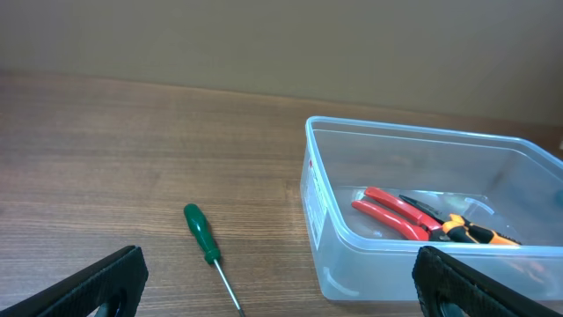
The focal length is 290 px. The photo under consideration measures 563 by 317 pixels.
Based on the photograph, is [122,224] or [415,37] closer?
[122,224]

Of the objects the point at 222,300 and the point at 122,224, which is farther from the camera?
the point at 122,224

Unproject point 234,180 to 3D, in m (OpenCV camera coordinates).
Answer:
(-0.062, 0.028, 0.368)

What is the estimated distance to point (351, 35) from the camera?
0.557 m

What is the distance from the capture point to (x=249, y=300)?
24.5 centimetres

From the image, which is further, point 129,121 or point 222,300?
point 129,121

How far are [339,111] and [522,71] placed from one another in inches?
17.41

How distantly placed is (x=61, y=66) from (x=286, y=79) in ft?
1.411

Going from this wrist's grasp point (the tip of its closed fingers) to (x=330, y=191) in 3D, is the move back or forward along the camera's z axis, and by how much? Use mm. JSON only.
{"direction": "forward", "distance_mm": 131}

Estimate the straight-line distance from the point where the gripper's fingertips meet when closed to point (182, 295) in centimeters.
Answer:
18.6

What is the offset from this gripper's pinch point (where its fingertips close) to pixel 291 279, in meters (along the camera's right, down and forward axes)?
(0.009, 0.079, 0.172)

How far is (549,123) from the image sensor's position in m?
0.735

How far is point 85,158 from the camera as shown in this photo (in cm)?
35.7

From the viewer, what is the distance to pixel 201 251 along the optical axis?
0.277m

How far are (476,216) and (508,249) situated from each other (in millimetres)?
192

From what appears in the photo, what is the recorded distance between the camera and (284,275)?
271 mm

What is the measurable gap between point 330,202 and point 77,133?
376 millimetres

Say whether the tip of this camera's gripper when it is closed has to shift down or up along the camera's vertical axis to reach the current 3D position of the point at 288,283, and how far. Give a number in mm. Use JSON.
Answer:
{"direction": "down", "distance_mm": 82}

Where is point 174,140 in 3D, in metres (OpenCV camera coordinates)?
(-0.159, -0.028, 0.419)

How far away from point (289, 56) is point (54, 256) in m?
0.483

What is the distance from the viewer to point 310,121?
0.322m

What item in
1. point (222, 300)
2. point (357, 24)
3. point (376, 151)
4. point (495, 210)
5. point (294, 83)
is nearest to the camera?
point (222, 300)

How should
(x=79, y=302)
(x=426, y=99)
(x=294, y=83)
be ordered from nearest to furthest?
(x=79, y=302)
(x=294, y=83)
(x=426, y=99)

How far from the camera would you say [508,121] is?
0.711 m

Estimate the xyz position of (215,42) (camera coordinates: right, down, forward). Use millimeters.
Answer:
(-129, -221, 539)

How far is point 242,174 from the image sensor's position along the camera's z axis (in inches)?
14.96

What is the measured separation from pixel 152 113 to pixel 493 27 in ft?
2.228
